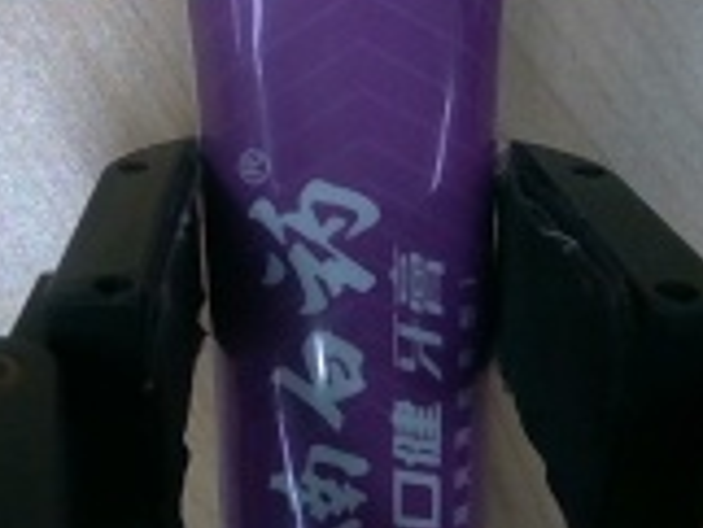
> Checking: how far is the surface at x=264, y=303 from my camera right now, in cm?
8.1 cm
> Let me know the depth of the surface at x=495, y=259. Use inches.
3.6 in
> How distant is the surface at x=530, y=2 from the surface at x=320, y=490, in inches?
2.5 in
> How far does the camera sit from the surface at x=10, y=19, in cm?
10.7 cm
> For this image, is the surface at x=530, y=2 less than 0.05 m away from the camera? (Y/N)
N
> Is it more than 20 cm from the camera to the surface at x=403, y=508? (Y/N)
N
